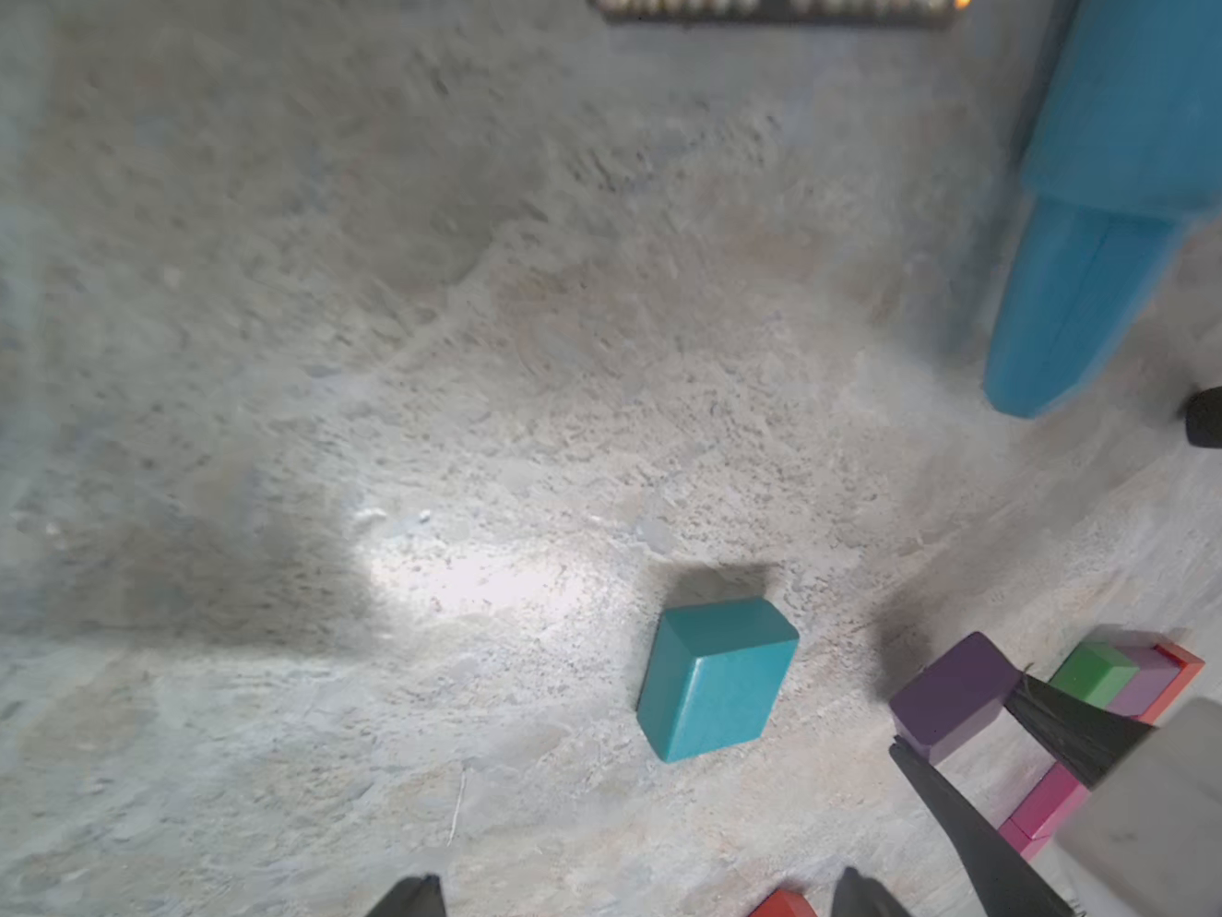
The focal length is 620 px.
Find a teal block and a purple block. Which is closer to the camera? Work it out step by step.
Teal block: pixel (714, 677), depth ≈ 13.1 cm
Purple block: pixel (955, 692), depth ≈ 18.1 cm
Comparison: 13.1 < 18.1
Closer: teal block
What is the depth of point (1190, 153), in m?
0.09
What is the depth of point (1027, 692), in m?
0.18
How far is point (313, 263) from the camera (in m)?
0.07
